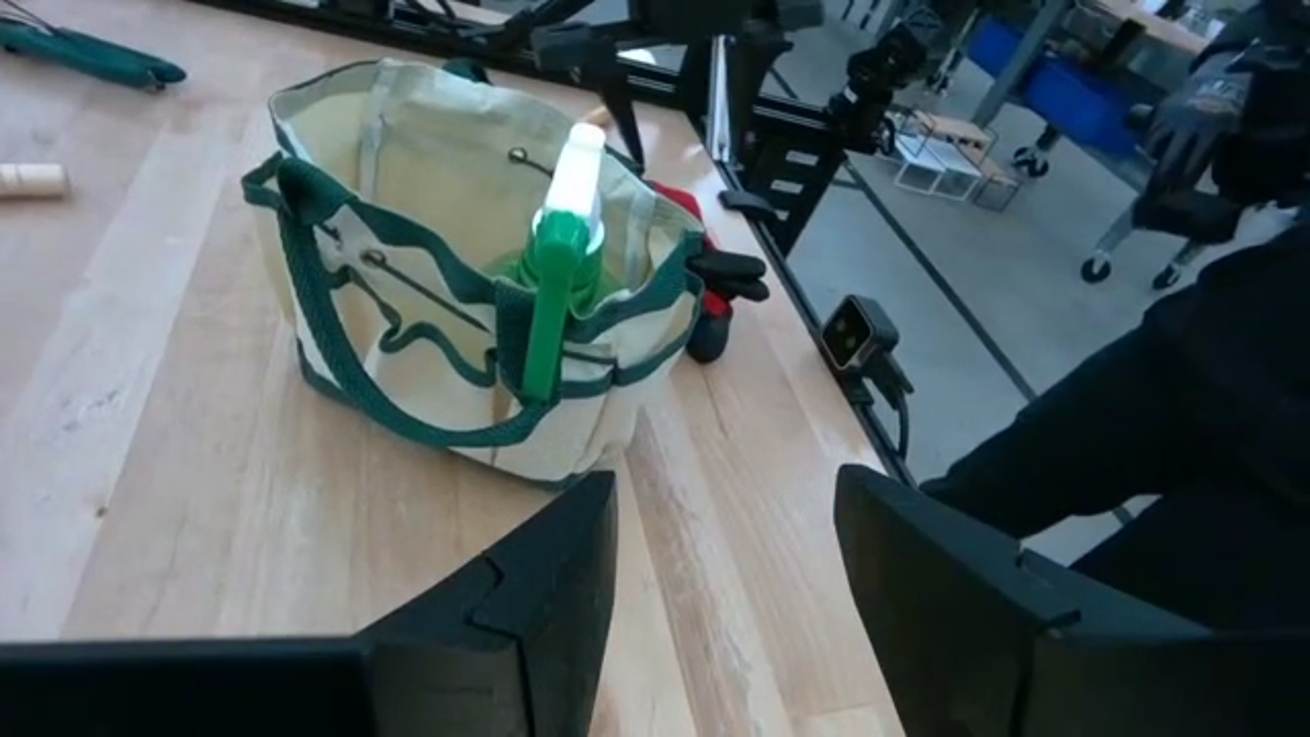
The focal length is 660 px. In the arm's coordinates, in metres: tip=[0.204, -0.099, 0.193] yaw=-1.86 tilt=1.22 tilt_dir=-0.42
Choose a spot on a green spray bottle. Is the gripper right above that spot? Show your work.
Green spray bottle: pixel (553, 267)
Where the gripper would land: below the picture
Error right in the picture ~ -0.034 m
Error up in the picture ~ 0.100 m
Picture right, in the arm's axes = (cos(yaw), sin(yaw)) = (cos(-1.86), sin(-1.86)) = (-0.285, -0.958)
Picture up, in the arm's axes = (-sin(yaw), cos(yaw)) = (0.958, -0.285)
Move = error right * picture right + error up * picture up = -0.034 * (-0.285, -0.958) + 0.100 * (0.958, -0.285) = (0.105, 0.004) m
New position = tip + move = (0.204, -0.099) + (0.105, 0.004) = (0.309, -0.095) m
Distance to move = sqrt(0.105**2 + 0.004**2) = 0.105 m
Lined up (within 0.02 m)? 0.105 >= 0.02, so no
